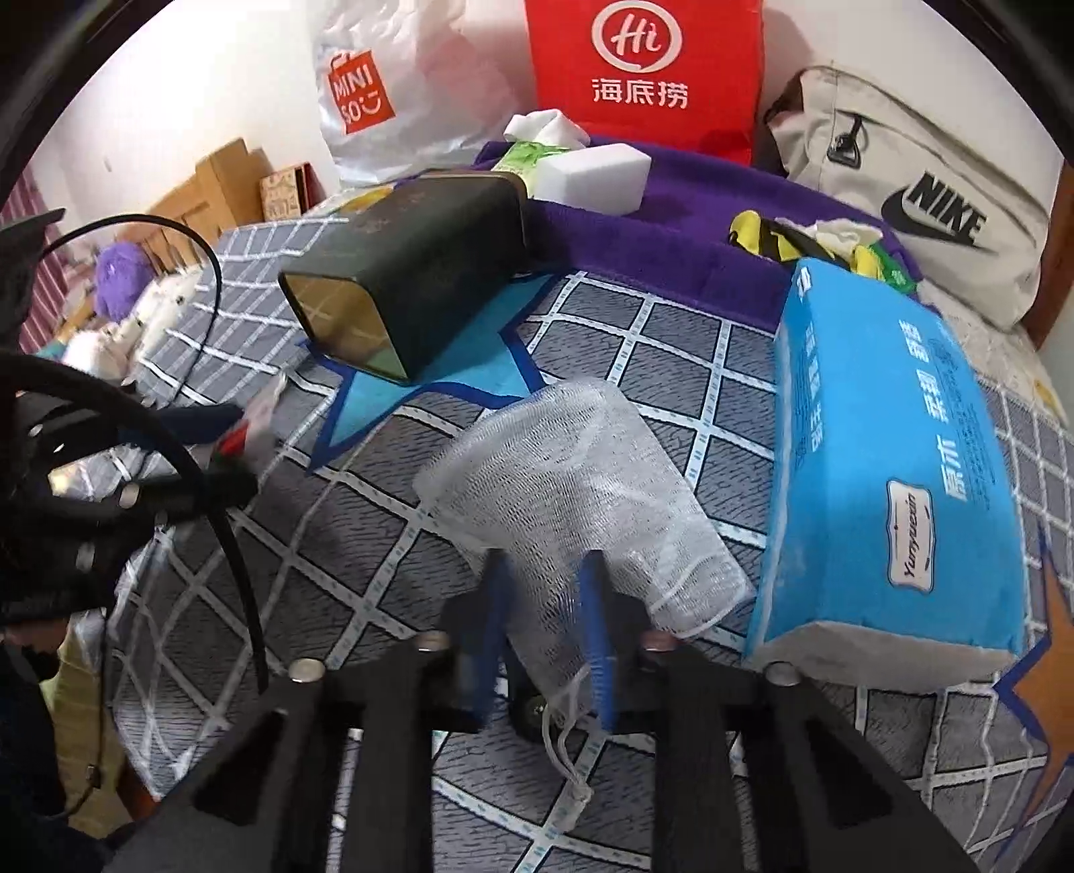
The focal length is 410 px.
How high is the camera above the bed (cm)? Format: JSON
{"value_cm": 12.9}
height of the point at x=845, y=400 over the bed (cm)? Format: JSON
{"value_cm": 5.5}
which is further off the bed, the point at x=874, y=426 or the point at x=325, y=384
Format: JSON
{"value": "point at x=874, y=426"}
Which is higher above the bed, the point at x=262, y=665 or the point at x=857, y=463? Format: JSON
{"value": "point at x=857, y=463"}
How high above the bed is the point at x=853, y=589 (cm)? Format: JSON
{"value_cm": 5.5}
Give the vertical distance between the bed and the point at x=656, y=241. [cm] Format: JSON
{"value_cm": 3.2}
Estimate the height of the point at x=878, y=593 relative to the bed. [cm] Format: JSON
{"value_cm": 5.6}
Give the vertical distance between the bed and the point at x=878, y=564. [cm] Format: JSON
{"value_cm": 5.6}
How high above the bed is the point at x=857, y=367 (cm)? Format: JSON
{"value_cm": 5.6}
